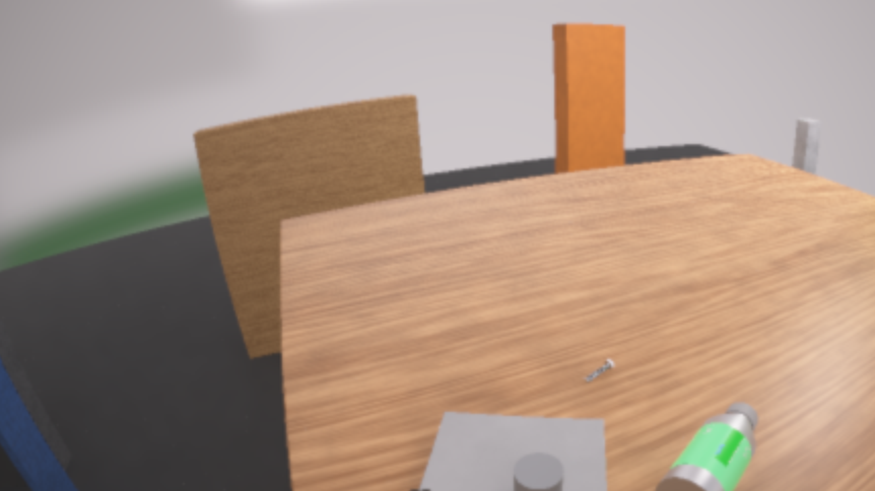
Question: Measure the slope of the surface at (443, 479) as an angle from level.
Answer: 0 degrees.

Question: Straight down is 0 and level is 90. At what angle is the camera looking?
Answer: 68 degrees.

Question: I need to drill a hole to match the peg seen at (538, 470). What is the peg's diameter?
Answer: 0.035 m.

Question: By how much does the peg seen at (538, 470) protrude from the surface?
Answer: 0.028 m.

